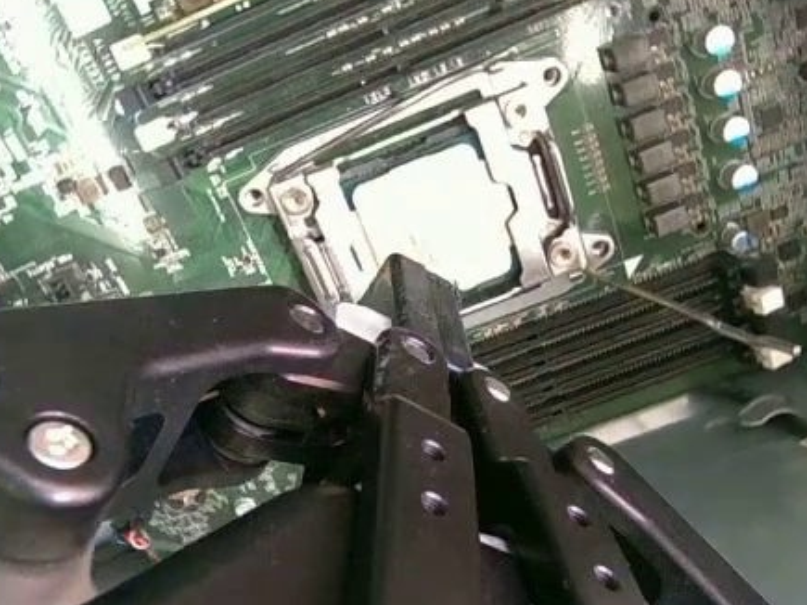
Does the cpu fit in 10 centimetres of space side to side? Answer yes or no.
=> Yes.
